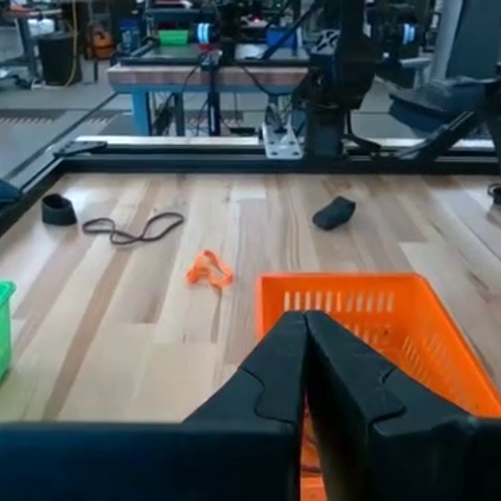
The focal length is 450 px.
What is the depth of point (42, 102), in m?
4.843
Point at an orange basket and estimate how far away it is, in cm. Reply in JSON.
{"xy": [384, 305], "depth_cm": 30.6}
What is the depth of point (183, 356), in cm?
31.2
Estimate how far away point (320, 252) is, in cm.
44.5
